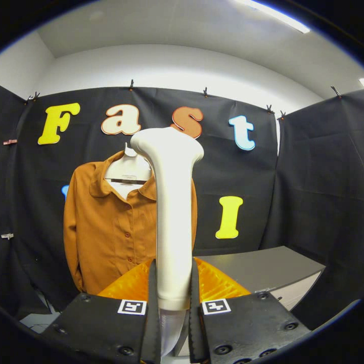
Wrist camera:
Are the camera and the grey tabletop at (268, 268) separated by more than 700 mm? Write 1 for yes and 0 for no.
0
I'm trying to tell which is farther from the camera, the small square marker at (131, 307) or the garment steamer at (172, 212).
The garment steamer.
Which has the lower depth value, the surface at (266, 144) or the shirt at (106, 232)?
The shirt at (106, 232).
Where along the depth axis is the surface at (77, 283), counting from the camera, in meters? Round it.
0.41 m.
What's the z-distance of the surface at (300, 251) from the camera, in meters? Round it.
0.74 m.
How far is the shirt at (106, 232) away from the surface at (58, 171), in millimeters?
610 mm.
